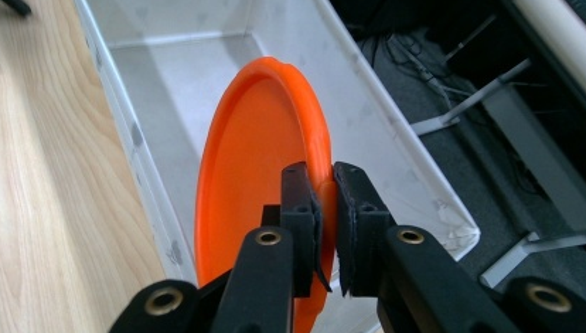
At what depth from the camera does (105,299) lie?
0.343m

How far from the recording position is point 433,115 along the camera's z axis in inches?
69.75

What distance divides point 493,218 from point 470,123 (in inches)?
22.98

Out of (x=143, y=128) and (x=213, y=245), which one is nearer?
(x=213, y=245)

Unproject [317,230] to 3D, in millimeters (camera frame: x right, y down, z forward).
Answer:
(7, 17, 84)

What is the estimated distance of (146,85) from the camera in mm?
459

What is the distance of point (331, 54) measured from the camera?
1.385 feet

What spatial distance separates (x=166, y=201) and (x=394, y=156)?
10.93 inches

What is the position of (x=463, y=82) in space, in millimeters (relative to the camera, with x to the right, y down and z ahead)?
(1109, -543, 1978)

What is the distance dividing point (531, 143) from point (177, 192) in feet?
5.168

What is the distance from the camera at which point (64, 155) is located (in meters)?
0.385

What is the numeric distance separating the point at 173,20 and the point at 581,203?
167.5 centimetres

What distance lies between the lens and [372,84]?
0.377 m

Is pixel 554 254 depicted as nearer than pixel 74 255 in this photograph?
No

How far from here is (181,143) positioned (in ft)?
1.455

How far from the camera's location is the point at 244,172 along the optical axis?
21.8 cm

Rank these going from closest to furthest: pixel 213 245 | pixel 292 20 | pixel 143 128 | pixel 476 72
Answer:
1. pixel 213 245
2. pixel 143 128
3. pixel 292 20
4. pixel 476 72

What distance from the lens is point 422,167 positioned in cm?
35.5

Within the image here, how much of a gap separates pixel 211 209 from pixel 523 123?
1.605m

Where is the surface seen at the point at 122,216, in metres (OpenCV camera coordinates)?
(-0.211, 0.061, 0.381)

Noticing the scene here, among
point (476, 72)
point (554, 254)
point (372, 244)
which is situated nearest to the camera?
point (372, 244)

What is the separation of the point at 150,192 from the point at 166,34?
0.352m
